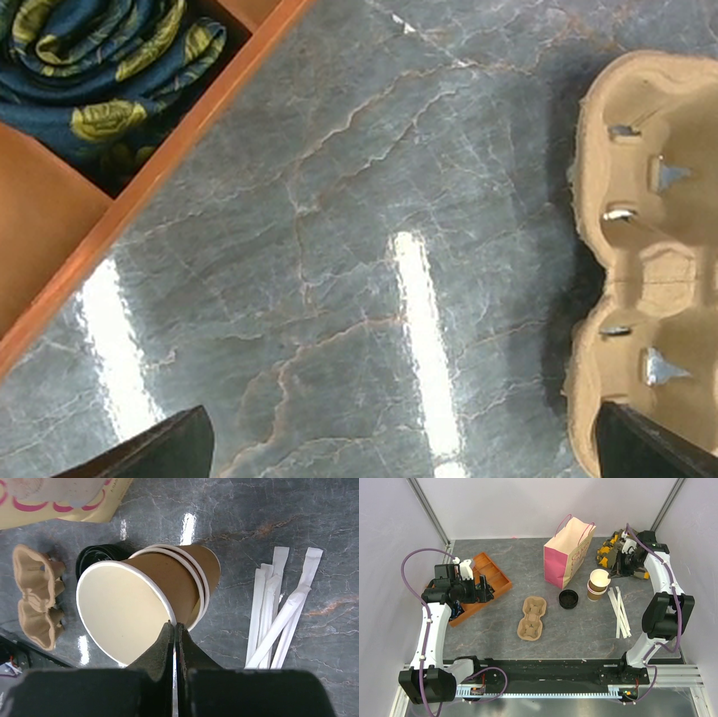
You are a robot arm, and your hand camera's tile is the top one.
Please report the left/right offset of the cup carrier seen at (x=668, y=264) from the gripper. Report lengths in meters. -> 0.131 meters right
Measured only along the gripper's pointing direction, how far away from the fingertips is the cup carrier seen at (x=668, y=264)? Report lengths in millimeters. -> roughly 161 millimeters
